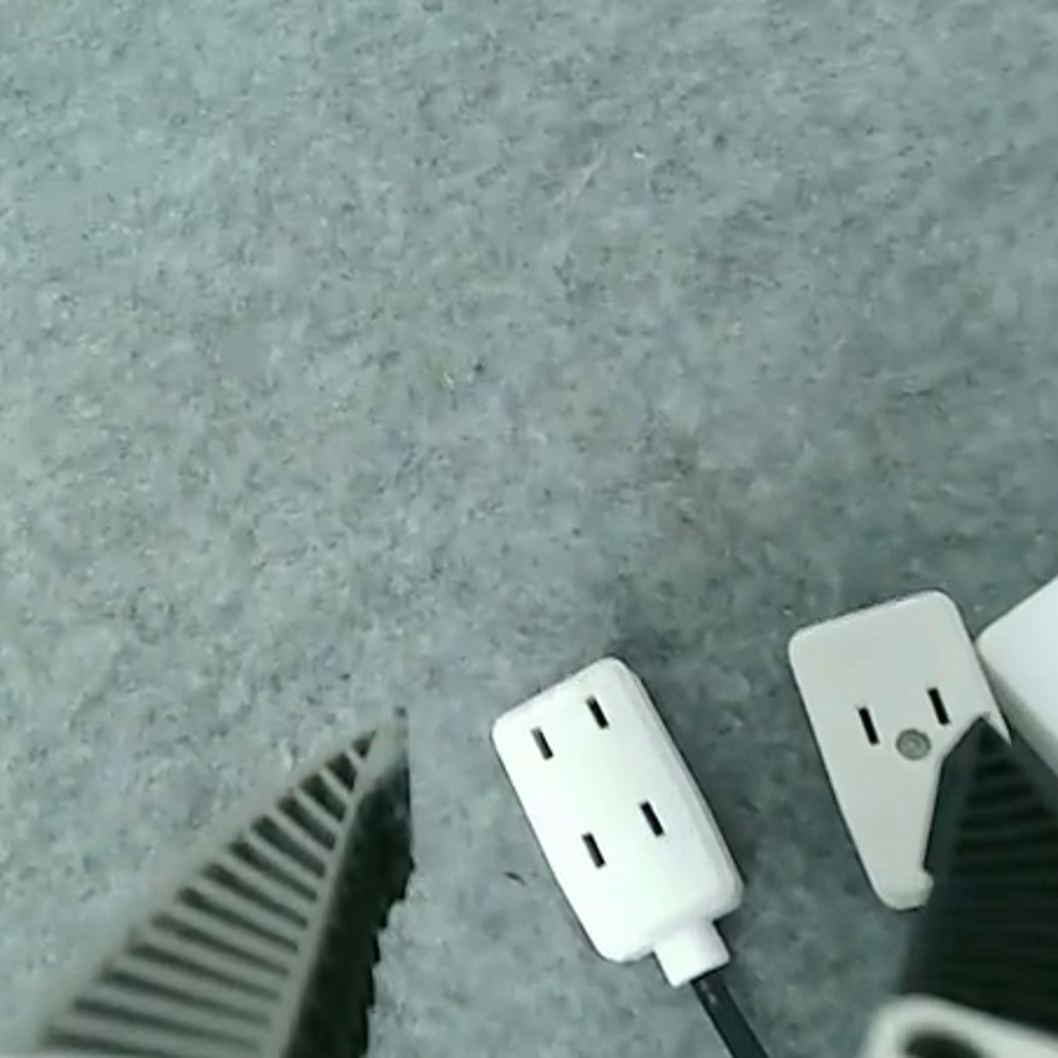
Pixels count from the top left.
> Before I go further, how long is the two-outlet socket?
5.4 centimeters
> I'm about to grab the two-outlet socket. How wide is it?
2.9 centimeters
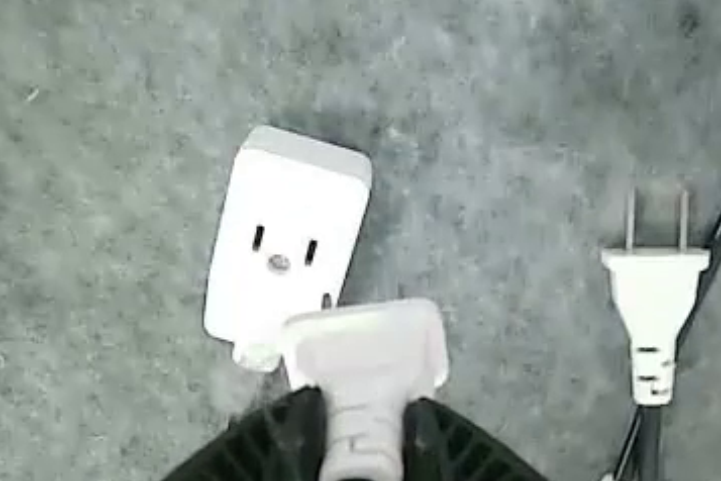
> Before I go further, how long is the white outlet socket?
5.9 centimeters
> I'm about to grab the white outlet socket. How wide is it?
3.0 centimeters
